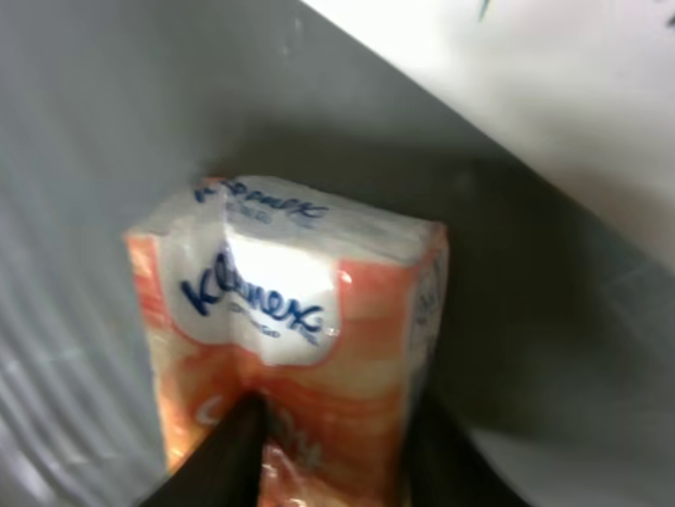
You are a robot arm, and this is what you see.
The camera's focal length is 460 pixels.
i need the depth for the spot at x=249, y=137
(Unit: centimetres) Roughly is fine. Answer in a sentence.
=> The spot at x=249, y=137 lies at roughly 9 cm from the camera.
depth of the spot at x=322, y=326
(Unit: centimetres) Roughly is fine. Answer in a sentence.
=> In camera coordinates, the spot at x=322, y=326 has a depth of 7 cm.
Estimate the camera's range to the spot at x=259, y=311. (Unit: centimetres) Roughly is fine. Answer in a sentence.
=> Seen from the camera, the spot at x=259, y=311 lies at a depth of 8 cm.
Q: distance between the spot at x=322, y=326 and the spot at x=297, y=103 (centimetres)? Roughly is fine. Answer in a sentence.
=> Taking depth into account, the spot at x=322, y=326 and the spot at x=297, y=103 are 4 cm apart.
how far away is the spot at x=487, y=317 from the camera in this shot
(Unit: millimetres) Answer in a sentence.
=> The camera sees the spot at x=487, y=317 at a depth of 90 mm.
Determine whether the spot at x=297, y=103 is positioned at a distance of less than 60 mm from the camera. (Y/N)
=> N
